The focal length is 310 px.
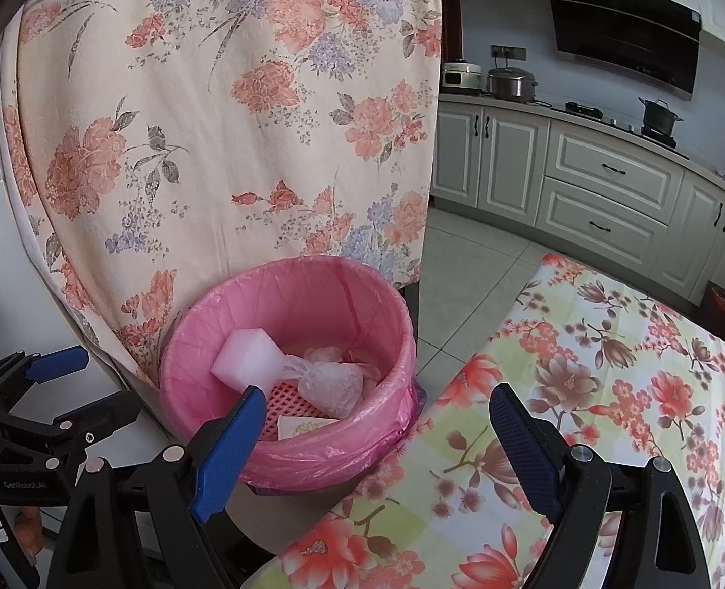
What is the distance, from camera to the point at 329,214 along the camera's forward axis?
466mm

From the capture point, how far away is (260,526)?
11.70 inches

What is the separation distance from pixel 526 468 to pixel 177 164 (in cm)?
39.4

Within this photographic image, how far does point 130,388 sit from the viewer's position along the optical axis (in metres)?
0.306

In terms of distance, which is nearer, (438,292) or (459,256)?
(438,292)

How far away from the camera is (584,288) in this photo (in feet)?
1.243

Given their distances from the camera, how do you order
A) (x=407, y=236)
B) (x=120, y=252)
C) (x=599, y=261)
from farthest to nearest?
(x=599, y=261) > (x=407, y=236) > (x=120, y=252)

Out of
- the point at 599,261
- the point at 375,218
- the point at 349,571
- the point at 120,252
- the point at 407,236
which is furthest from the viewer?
the point at 599,261

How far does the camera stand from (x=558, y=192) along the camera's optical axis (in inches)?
52.86

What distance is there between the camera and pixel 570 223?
136.9 centimetres

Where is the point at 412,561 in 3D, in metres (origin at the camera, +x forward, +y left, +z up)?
(0.168, -0.034, -0.200)

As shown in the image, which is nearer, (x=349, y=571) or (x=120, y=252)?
(x=349, y=571)

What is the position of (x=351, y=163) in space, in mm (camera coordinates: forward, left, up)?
(471, 19, 210)

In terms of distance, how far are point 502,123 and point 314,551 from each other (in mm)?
1800

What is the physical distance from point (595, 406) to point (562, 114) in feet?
4.926

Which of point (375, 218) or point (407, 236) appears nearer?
point (375, 218)

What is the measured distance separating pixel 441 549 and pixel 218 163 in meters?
0.450

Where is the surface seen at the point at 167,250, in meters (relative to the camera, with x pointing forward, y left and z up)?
(0.317, 0.233, 0.055)

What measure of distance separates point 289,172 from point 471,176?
158.6 centimetres

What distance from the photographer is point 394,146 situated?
1.704 feet

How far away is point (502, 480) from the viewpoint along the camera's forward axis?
0.682ft

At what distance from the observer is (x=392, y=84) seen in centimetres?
44.6

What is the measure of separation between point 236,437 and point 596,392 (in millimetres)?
336
